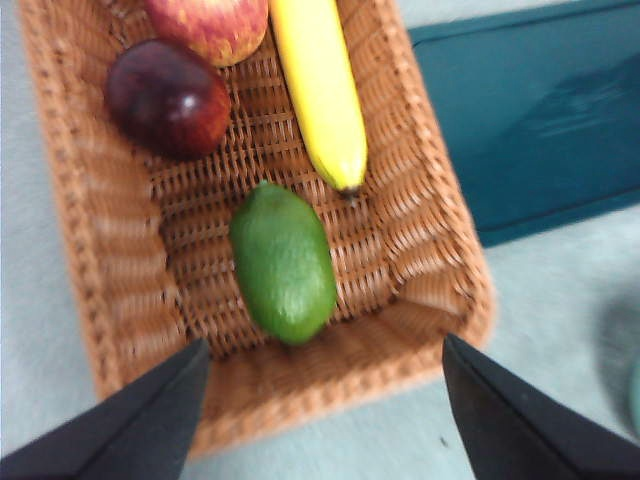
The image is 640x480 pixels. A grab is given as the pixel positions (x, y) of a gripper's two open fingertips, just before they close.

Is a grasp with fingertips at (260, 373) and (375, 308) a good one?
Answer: No

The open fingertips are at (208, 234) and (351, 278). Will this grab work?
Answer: Yes

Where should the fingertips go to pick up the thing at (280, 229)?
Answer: [[213, 275], [342, 250]]

